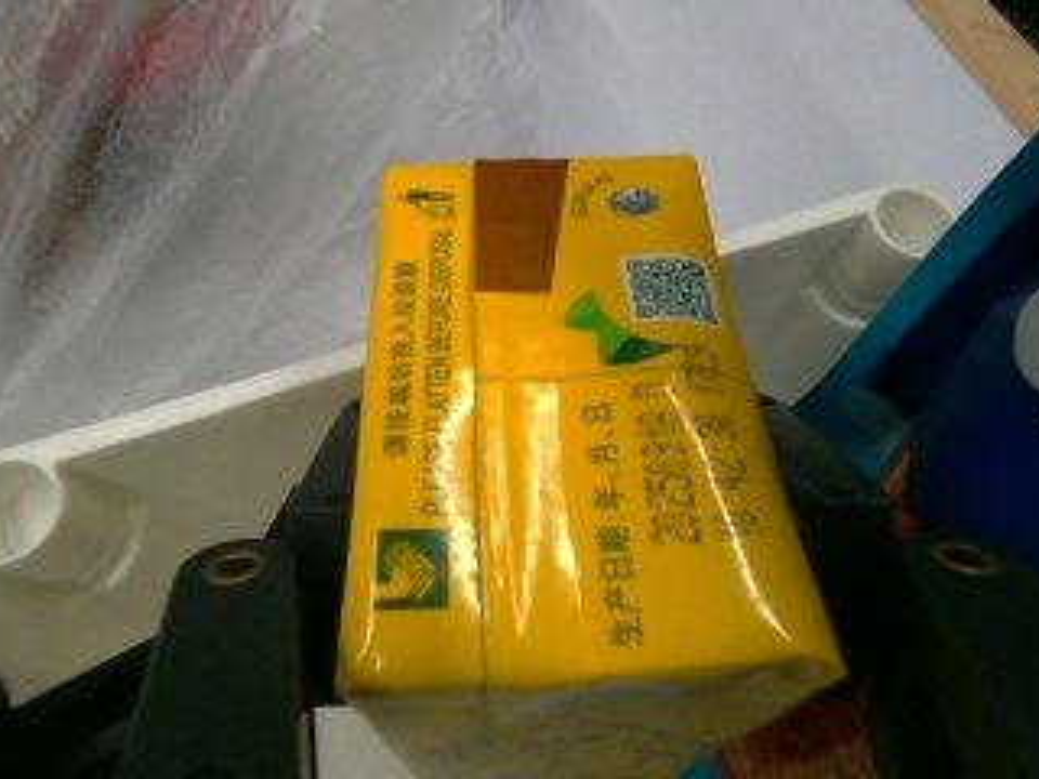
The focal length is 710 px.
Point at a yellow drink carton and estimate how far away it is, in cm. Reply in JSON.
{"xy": [589, 631], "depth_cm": 6.4}
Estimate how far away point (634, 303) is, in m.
0.08
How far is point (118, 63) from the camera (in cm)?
12.6
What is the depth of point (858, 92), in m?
0.27
